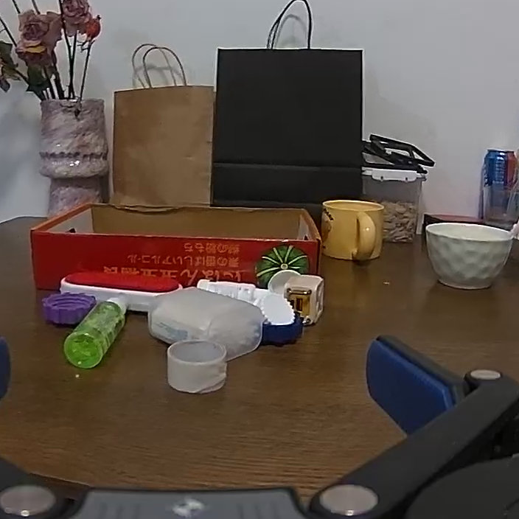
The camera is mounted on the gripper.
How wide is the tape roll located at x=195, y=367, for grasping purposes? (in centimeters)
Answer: 4.4 centimeters, roughly.
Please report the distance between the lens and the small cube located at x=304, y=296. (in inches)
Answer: 20.3 inches.
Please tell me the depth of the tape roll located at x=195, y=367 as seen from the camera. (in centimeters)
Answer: Looks like 38.3 centimeters.
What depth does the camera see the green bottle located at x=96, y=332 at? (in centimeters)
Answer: I'd say 43.8 centimeters.
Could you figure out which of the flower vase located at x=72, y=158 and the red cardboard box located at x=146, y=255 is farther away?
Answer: The flower vase is farther.
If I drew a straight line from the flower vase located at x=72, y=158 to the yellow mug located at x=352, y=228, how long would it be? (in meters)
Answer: Around 0.515 meters.
